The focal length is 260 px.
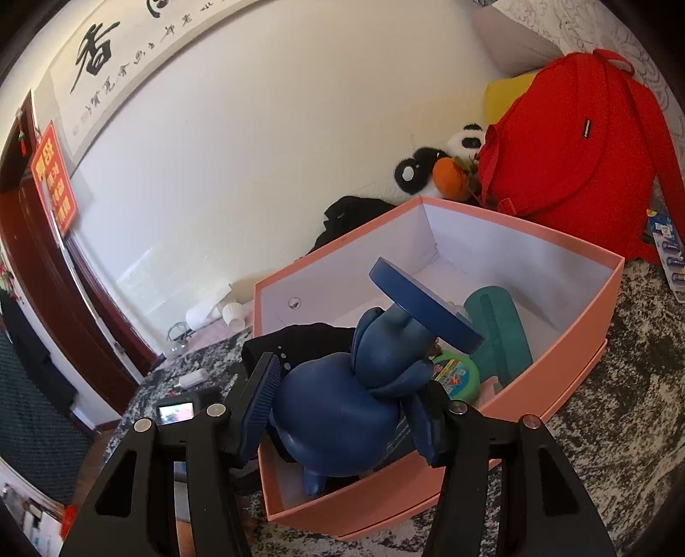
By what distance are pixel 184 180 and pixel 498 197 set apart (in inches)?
31.20

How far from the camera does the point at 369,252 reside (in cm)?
41.8

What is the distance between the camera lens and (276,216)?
28.00 inches

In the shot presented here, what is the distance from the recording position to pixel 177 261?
760mm

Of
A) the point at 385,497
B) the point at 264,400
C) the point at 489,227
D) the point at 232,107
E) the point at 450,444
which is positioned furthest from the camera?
the point at 232,107

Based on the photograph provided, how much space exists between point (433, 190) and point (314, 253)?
0.338 meters

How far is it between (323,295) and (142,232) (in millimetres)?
726

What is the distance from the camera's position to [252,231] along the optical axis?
0.728 metres

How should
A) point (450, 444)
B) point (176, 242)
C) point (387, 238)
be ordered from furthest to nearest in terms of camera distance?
point (176, 242), point (387, 238), point (450, 444)

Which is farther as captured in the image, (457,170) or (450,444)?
(457,170)

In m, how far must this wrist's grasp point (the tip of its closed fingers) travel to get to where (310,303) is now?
0.308

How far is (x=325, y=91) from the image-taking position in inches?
21.59

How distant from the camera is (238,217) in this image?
0.706 metres

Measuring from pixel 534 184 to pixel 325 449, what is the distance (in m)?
0.429

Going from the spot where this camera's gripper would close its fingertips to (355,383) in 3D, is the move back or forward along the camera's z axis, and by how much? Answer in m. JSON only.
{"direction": "back", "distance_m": 0.031}

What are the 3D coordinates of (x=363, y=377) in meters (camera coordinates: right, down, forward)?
(0.011, 0.033, 0.098)

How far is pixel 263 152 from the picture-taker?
623mm

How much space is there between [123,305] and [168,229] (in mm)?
459

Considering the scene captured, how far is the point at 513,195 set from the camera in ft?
1.067

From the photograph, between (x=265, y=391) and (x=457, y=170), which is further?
(x=457, y=170)

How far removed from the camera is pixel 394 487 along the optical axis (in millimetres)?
118

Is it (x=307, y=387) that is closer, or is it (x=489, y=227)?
(x=307, y=387)

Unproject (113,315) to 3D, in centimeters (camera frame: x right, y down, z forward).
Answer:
(-97.6, 10.4, 84.0)

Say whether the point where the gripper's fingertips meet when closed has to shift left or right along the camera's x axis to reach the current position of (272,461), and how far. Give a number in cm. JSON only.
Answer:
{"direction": "left", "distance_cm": 4.5}

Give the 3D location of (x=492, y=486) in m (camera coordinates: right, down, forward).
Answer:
(0.134, 0.167, 0.148)

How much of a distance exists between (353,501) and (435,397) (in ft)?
0.292

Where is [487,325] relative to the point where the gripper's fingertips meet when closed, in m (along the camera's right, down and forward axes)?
(0.160, 0.000, 0.116)
